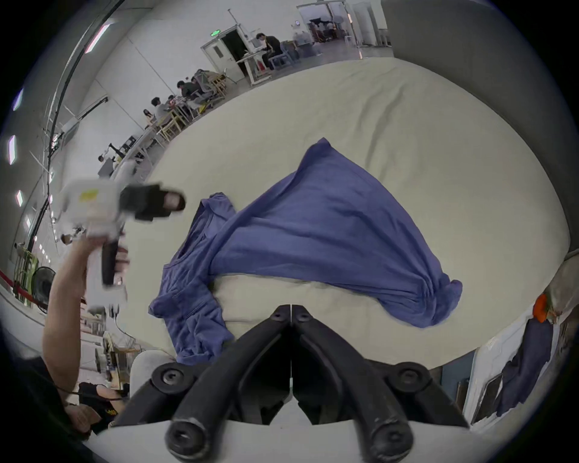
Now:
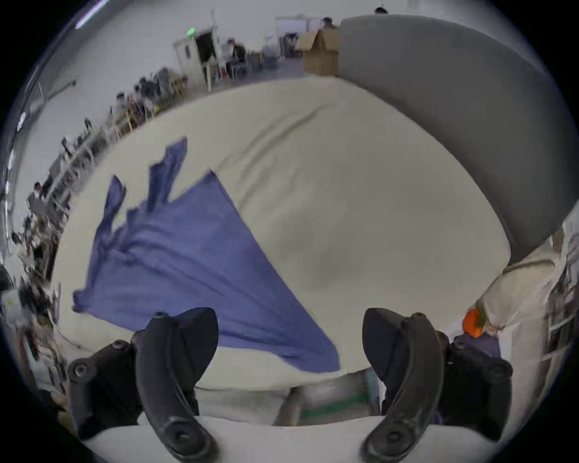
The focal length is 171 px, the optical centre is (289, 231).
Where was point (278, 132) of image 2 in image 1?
[379, 110]
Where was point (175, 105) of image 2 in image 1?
[220, 102]
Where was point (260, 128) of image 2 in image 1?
[357, 106]
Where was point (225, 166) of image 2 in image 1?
[339, 141]
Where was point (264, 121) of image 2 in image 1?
[355, 99]
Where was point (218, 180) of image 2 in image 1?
[338, 155]
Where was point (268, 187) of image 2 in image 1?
[399, 162]
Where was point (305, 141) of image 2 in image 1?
[410, 119]
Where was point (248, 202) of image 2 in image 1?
[385, 177]
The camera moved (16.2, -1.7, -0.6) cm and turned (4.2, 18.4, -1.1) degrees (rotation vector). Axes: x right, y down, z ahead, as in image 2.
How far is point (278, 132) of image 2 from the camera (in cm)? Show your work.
Same point in image 1: (379, 110)
Lens distortion: too large to triangulate
Depth ~ 45.4 cm
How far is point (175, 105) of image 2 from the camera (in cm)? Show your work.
Same point in image 1: (220, 102)
Lens distortion: too large to triangulate
Depth ~ 300.1 cm
